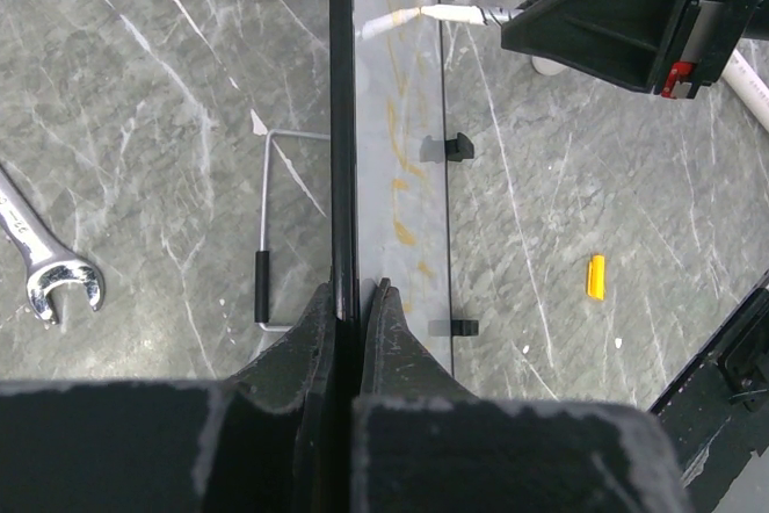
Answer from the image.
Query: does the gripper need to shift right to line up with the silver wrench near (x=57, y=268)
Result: No.
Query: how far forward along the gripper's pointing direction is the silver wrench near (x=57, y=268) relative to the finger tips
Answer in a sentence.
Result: Along the gripper's pointing direction, the silver wrench near (x=57, y=268) lies ahead of the fingertips by 4.2 inches.
